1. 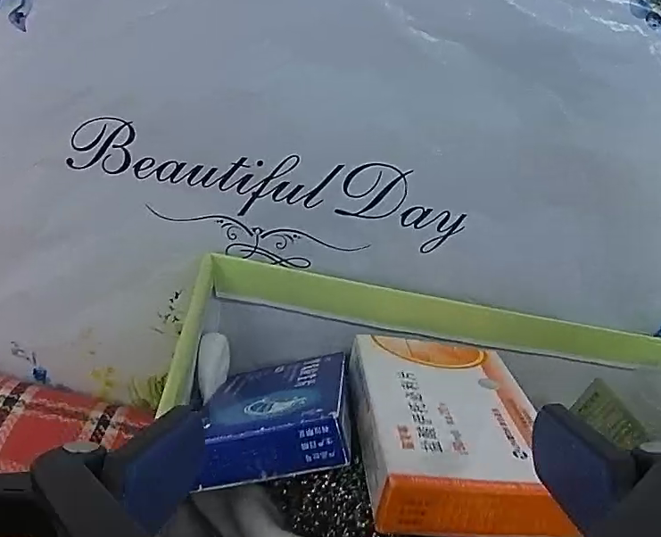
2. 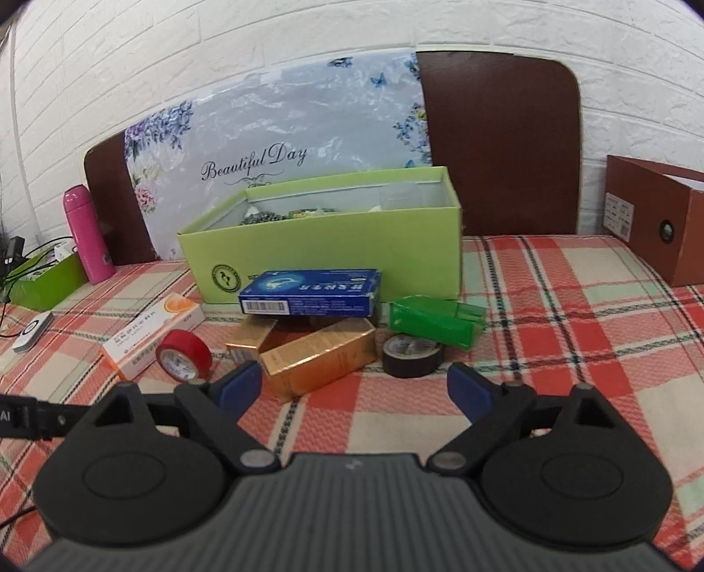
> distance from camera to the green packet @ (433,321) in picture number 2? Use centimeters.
Maybe 21.7 centimetres.
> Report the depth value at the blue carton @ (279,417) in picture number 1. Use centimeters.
That's 20.5 centimetres.
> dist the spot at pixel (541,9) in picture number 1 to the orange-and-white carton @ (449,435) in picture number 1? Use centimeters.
Approximately 16.6 centimetres.
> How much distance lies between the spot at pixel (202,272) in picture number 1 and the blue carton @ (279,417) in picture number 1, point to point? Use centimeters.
About 8.9 centimetres.
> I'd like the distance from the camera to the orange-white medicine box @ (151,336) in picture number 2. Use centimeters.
Close to 27.2 centimetres.
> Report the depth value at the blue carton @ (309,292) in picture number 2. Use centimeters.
Around 24.7 centimetres.
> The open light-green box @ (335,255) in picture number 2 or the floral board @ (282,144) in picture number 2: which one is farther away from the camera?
Farther: the floral board
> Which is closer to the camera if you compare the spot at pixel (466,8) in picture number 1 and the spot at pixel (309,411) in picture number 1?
That's the spot at pixel (309,411) in picture number 1.
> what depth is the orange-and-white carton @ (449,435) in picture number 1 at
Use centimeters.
I'd estimate 21.3 centimetres.
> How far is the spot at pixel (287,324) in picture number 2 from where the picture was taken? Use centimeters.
Close to 27.1 centimetres.
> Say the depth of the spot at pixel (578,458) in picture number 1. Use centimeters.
Close to 11.3 centimetres.
